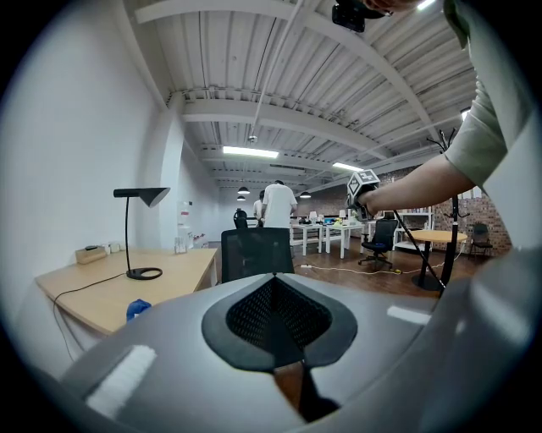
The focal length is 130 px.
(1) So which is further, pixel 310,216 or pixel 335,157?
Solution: Pixel 335,157 is farther.
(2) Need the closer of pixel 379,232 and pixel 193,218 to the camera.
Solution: Pixel 379,232 is closer to the camera.
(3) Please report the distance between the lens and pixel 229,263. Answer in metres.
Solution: Approximately 0.78 meters.
